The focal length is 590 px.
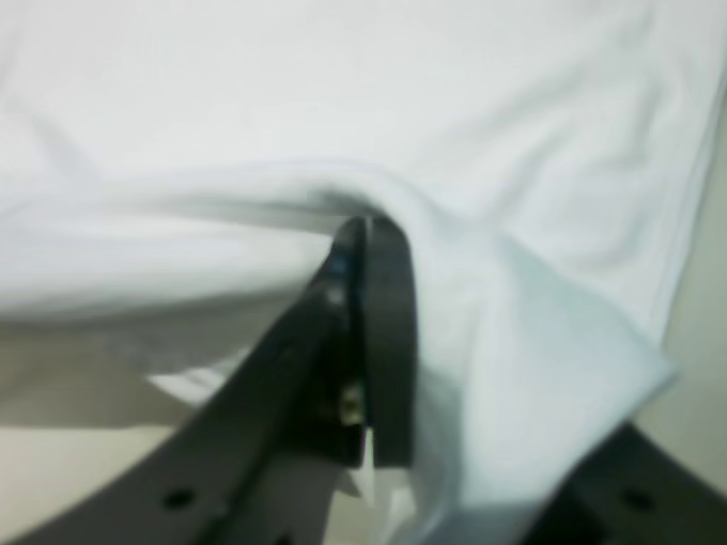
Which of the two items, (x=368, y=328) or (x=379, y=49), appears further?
(x=379, y=49)

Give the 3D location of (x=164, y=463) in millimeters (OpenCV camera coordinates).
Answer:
(-21, 21, 66)

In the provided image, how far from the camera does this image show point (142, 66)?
24.5cm

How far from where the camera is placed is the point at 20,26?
25.8cm

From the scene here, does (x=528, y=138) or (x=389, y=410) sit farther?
(x=528, y=138)

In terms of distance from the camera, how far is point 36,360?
0.256 m

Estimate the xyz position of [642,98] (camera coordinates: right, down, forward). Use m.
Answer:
(0.103, -0.064, 0.206)

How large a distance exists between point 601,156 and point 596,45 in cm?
4.5

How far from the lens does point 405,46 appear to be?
0.753 ft

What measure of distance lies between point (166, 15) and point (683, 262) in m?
0.223

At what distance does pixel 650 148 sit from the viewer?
0.202 meters

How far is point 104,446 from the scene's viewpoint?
0.243 metres

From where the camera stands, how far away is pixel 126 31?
251mm

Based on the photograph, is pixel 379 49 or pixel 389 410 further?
pixel 379 49

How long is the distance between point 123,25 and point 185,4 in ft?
0.084

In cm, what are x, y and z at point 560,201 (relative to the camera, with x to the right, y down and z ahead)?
(7.0, -2.5, 20.1)

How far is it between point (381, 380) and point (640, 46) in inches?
7.33

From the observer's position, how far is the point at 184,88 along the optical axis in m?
0.240

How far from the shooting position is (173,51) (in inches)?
9.66

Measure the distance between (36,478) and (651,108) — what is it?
27.6 centimetres

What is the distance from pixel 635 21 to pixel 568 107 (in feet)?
0.149
